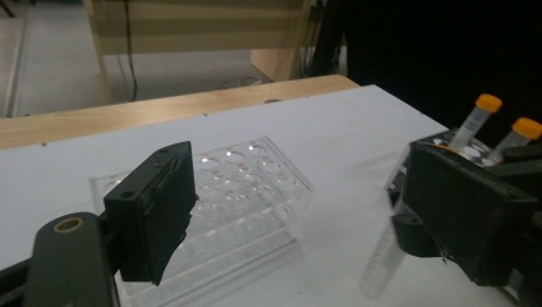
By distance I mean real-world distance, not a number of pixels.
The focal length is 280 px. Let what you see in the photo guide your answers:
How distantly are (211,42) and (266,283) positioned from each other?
1.540 meters

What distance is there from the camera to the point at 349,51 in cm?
150.1

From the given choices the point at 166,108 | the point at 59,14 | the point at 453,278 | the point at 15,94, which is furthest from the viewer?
the point at 59,14

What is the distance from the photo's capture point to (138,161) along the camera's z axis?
1.064 feet

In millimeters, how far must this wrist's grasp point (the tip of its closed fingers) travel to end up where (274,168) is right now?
131

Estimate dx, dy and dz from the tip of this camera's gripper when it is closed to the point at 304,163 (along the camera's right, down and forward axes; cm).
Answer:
(3.6, 0.5, 25.7)

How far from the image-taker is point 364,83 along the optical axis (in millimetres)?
1447

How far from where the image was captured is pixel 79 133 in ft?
1.225

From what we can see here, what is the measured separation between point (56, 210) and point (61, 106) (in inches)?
64.25

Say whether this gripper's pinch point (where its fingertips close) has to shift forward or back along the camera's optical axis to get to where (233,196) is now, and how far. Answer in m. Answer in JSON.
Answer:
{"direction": "forward", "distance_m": 0.101}

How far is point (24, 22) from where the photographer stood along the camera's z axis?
2.402 meters

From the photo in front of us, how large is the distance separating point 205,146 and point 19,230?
0.197 m

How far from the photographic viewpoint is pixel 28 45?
2.060 metres

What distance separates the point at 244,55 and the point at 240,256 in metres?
2.504

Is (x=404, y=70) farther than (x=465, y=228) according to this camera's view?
Yes

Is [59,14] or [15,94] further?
[59,14]

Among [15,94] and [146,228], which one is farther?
[15,94]

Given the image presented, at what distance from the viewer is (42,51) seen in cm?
202.0

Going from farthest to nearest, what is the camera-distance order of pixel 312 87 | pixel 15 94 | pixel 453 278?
pixel 15 94 > pixel 312 87 > pixel 453 278

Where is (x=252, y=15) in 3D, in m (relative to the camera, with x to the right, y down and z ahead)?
(-0.103, -0.780, 1.569)

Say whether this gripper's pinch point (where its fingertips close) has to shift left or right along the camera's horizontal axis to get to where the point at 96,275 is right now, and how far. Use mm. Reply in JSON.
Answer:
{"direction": "left", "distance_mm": 41}

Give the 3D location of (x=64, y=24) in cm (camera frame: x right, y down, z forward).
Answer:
(-187.2, -116.9, 250.0)

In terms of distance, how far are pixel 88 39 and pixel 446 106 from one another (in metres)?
2.665

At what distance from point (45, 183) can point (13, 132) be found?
14.0 cm

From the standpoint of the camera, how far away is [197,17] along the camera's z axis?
143.3cm

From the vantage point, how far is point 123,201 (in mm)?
65

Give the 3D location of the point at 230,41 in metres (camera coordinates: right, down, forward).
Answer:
(-0.230, -0.646, 1.599)
